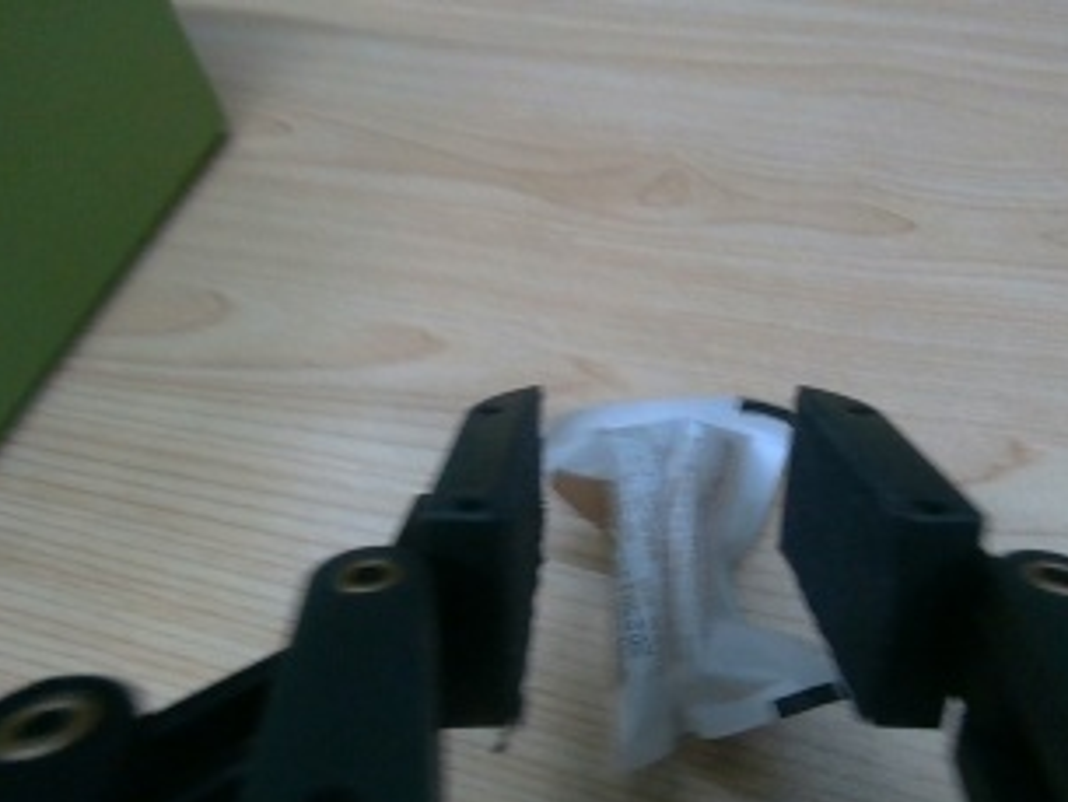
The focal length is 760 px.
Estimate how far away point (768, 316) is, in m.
0.163
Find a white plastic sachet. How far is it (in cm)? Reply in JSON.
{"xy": [667, 467], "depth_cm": 11.7}
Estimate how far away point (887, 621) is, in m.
0.074
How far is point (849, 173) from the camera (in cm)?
18.7
